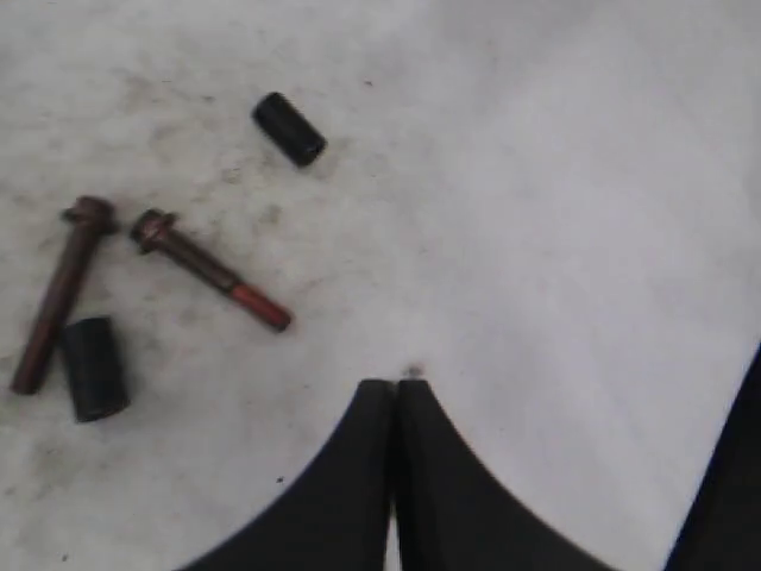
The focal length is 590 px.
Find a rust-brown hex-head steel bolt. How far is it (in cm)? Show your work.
Location: (90, 214)
Opposite edges: (10, 387), (99, 199)
Size in pixels = √((99 − 10)² + (387 − 199)²) = 208 px
Actual size ≈ 7.4 cm
Distance from the camera = focal length × actual size ÷ size in pixels = 590 × 7.4 ÷ 208 = 21.0 cm
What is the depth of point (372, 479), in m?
0.080
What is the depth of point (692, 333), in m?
0.319
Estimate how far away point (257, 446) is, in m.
0.229
